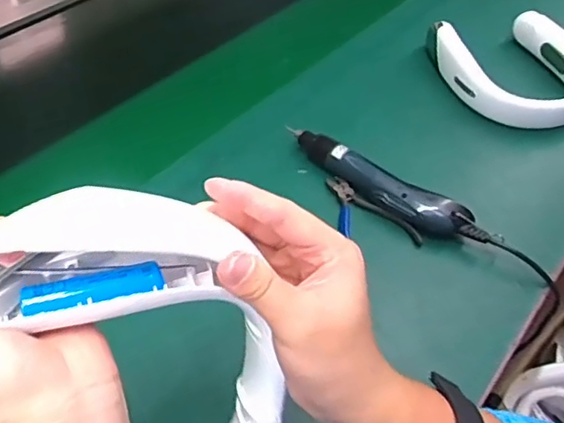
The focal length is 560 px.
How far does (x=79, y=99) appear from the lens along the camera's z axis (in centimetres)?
134.7

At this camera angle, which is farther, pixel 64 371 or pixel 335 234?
pixel 335 234

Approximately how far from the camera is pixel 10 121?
1356 mm

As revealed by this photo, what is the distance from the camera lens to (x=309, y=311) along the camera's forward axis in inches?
11.85

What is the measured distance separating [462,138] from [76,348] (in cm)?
61.5

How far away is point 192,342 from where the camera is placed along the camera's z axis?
481 mm

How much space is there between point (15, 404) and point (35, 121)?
4.197ft

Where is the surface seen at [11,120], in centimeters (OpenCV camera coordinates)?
(-69.4, -23.5, 135.5)

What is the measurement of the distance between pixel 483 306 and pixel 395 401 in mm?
288

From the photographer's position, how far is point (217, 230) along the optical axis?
0.314 m

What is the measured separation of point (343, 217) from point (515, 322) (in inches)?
7.43

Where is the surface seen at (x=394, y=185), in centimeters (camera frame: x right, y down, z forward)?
(12.0, -3.2, 61.4)

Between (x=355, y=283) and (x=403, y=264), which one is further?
(x=403, y=264)

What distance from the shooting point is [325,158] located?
25.40 inches

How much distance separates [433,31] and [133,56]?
2.811 ft

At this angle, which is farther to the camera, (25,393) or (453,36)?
(453,36)

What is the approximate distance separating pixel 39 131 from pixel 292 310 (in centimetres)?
126.3

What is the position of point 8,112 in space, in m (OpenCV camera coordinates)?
(-0.698, -0.254, 1.343)

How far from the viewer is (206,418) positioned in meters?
0.479

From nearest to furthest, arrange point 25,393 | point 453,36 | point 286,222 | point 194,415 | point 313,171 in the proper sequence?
point 25,393 < point 286,222 < point 194,415 < point 313,171 < point 453,36

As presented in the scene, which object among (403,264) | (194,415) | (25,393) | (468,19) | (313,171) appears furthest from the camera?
(468,19)

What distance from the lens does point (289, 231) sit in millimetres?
317

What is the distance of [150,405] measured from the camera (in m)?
0.477
